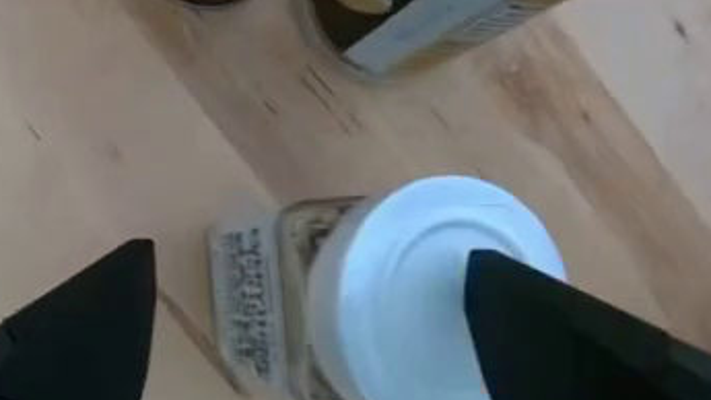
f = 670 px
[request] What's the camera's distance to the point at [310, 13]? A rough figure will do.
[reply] 0.22 meters
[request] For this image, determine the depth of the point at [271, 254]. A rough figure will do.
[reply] 0.15 meters
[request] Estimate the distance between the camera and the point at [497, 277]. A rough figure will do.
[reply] 0.10 meters
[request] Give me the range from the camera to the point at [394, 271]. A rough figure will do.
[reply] 0.11 meters
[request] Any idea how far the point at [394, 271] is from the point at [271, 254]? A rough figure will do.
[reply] 0.04 meters
